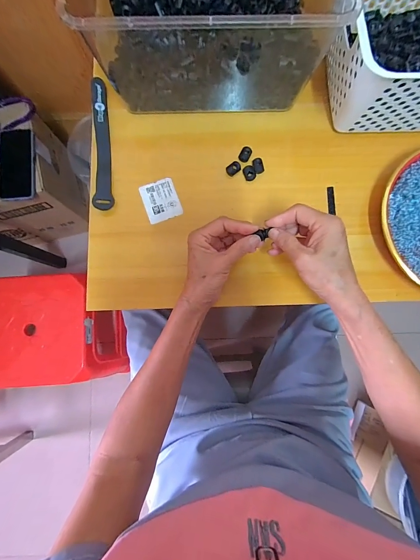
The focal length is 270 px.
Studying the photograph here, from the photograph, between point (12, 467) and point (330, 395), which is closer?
point (330, 395)

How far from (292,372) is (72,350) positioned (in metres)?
0.473

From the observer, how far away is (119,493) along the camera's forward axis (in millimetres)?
262

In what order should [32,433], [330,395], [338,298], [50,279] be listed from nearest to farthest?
[338,298] → [330,395] → [50,279] → [32,433]

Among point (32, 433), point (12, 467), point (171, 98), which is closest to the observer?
point (171, 98)

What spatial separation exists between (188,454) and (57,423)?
0.716 meters

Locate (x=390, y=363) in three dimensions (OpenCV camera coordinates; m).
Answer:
(0.183, 0.085, 0.272)

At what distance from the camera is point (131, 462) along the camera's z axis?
0.930 feet

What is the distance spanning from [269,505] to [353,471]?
0.243 m

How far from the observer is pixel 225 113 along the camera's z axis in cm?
40.6

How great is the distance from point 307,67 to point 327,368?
0.474 metres

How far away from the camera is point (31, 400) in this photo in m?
0.916

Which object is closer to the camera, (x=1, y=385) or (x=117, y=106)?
(x=117, y=106)

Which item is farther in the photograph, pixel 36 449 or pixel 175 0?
pixel 36 449

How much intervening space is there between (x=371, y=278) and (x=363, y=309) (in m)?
0.145

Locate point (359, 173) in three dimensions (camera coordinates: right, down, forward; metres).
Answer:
(0.219, -0.155, 0.392)

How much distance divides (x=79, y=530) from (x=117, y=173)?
1.320 ft

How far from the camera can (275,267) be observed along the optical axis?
1.233 feet

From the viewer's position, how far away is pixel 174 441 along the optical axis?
422 mm

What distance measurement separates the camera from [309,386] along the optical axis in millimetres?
496

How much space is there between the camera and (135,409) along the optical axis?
30.1cm

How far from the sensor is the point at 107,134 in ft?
1.297

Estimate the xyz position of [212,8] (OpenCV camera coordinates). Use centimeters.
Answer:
(0.4, -39.3, 38.7)
